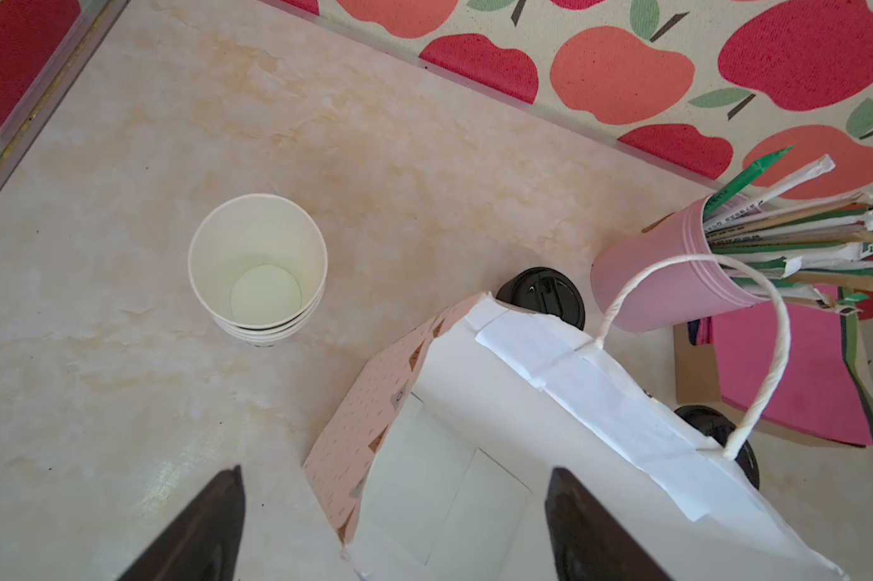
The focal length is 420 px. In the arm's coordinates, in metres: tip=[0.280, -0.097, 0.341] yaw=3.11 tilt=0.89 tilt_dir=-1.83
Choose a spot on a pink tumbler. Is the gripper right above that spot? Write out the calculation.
Pink tumbler: at (681, 293)
Where the gripper would land: (298, 446)
Error right in the image ≈ 0.359 m
Error up in the image ≈ 0.132 m
Image right, in the arm's axes = (cos(yaw), sin(yaw)) = (cos(3.11), sin(3.11)) = (-1.000, 0.032)
Image up, in the arm's axes = (-sin(yaw), cos(yaw)) = (-0.032, -1.000)
Move = error right × image right + error up × image up = 0.359 × (-1.000, 0.032) + 0.132 × (-0.032, -1.000) = (-0.363, -0.121) m
Goal = tip + move = (0.280, -0.097) + (-0.363, -0.121) = (-0.083, -0.218) m
Distance to move = √((-0.363)² + (-0.121)²) = 0.383 m
Lined up (within 0.02 m)? 0.383 ≥ 0.02, so no
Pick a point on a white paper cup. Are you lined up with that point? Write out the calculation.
White paper cup: at (259, 251)
Where the gripper would land: (298, 446)
Error right in the image ≈ -0.051 m
Error up in the image ≈ 0.142 m
Image right, in the arm's axes = (cos(yaw), sin(yaw)) = (cos(3.11), sin(3.11)) = (-1.000, 0.032)
Image up, in the arm's axes = (-sin(yaw), cos(yaw)) = (-0.032, -1.000)
Move = error right × image right + error up × image up = -0.051 × (-1.000, 0.032) + 0.142 × (-0.032, -1.000) = (0.046, -0.144) m
Goal = tip + move = (0.280, -0.097) + (0.046, -0.144) = (0.326, -0.241) m
Distance to move = √(0.046² + (-0.144)²) = 0.151 m
Lined up (within 0.02 m)? 0.151 ≥ 0.02, so no
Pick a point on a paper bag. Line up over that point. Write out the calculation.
Paper bag: at (443, 499)
Where the gripper would land: (298, 446)
Error right in the image ≈ 0.139 m
Error up in the image ≈ -0.045 m
Image right, in the arm's axes = (cos(yaw), sin(yaw)) = (cos(3.11), sin(3.11)) = (-1.000, 0.032)
Image up, in the arm's axes = (-sin(yaw), cos(yaw)) = (-0.032, -1.000)
Move = error right × image right + error up × image up = 0.139 × (-1.000, 0.032) + (-0.045) × (-0.032, -1.000) = (-0.138, 0.049) m
Goal = tip + move = (0.280, -0.097) + (-0.138, 0.049) = (0.142, -0.048) m
Distance to move = √((-0.138)² + 0.049²) = 0.146 m
Already lined up (within 0.02 m)? 0.146 ≥ 0.02, so no
